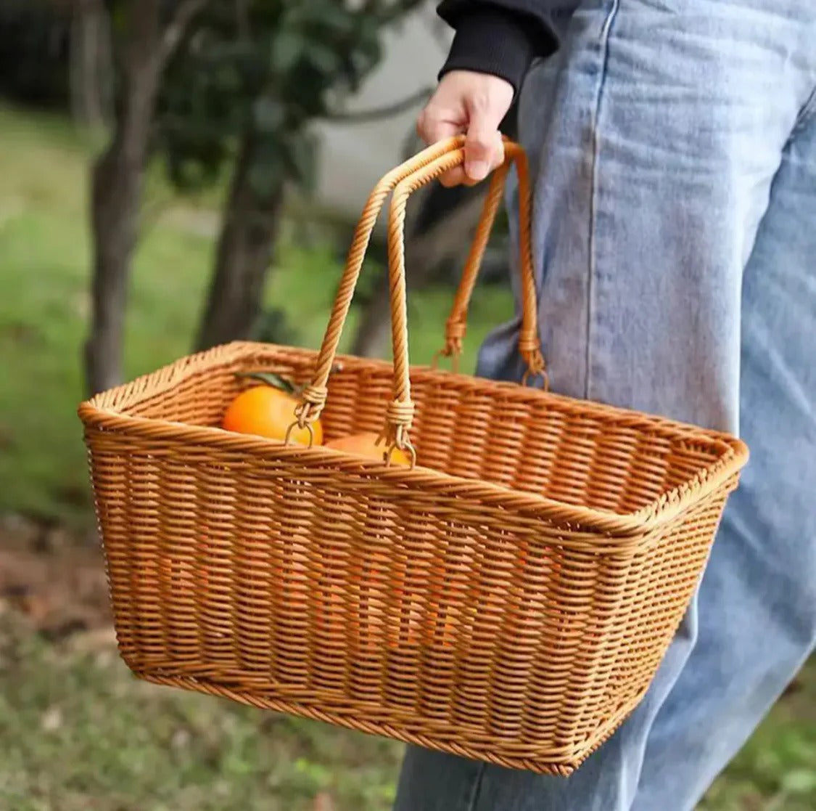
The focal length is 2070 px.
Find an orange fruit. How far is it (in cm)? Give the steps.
Position in the image: (268, 412)
Edge pixels: (230, 403), (322, 429)
Size in the image = √((322 − 230)² + (429 − 403)²) = 96 px
Physical size ≈ 7.5 cm
Distance = focal length × physical size ÷ size in the image = 2070 × 7.5 ÷ 96 = 161.7 cm
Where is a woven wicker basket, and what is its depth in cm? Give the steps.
Position in the image: (418, 550)
Edge pixels: (95, 491), (702, 565)
Size in the image = √((702 − 95)² + (565 − 491)²) = 611 px
Physical size ≈ 42.0 cm
Distance = focal length × physical size ÷ size in the image = 2070 × 42.0 ÷ 611 = 142.3 cm
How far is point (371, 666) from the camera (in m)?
1.429
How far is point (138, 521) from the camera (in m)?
1.438
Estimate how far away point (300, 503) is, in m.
1.394
